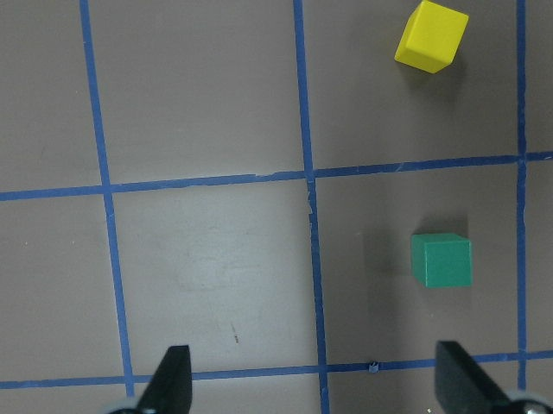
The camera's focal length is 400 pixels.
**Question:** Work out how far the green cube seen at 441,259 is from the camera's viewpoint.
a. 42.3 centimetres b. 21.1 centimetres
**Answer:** a

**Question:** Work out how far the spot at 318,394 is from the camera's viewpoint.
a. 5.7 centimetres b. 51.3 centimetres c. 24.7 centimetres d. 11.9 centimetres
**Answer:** b

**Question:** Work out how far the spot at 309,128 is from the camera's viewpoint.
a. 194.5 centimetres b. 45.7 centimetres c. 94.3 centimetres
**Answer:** b

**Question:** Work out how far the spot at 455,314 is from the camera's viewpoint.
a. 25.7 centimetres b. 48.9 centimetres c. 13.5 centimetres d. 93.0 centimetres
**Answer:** b

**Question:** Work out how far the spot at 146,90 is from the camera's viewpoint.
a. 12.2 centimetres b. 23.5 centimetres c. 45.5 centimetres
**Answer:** c

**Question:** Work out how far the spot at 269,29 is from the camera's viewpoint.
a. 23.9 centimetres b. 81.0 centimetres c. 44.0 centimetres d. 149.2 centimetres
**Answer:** c

